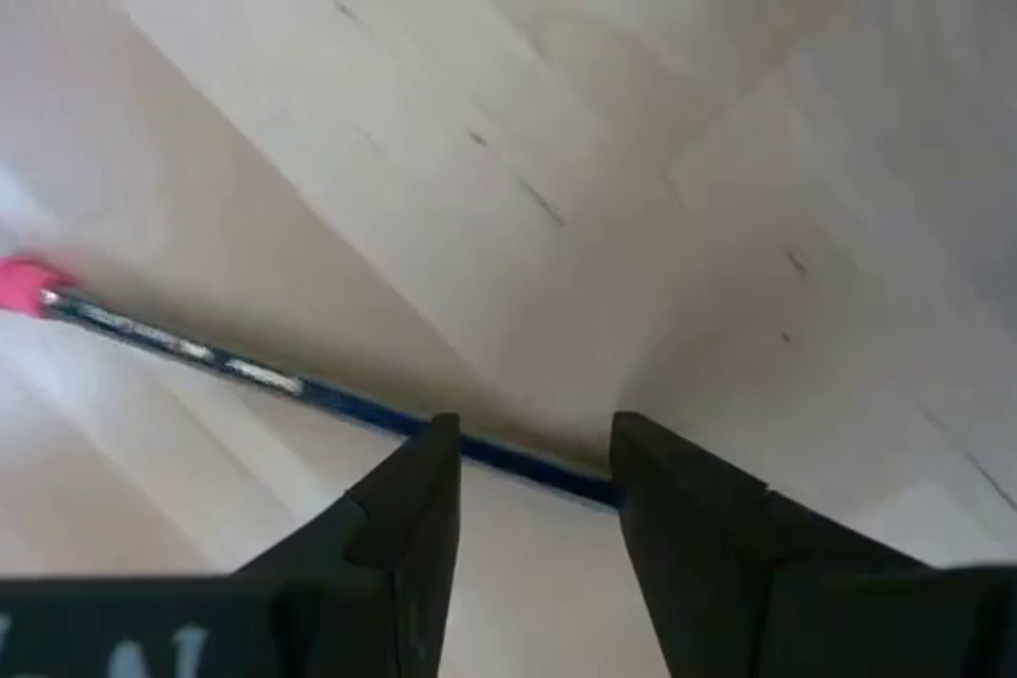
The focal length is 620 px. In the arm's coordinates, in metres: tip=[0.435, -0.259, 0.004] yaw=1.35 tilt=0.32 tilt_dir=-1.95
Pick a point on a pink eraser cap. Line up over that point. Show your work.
Pink eraser cap: at (8, 281)
Going straight down, the gripper lands at: (556, 430)
Offset right in the image ≈ -0.120 m
Offset up in the image ≈ 0.022 m
Image right, in the arm's axes = (cos(yaw), sin(yaw)) = (cos(1.35), sin(1.35)) = (0.219, 0.976)
Image up, in the arm's axes = (-sin(yaw), cos(yaw)) = (-0.976, 0.219)
Move = offset right × image right + offset up × image up = -0.120 × (0.219, 0.976) + 0.022 × (-0.976, 0.219) = (-0.048, -0.112) m
Target = tip + move = (0.435, -0.259) + (-0.048, -0.112) = (0.387, -0.371) m
Length of the move = √((-0.048)² + (-0.112)²) = 0.122 m
Lined up already (within 0.02 m)? 0.122 ≥ 0.02, so no
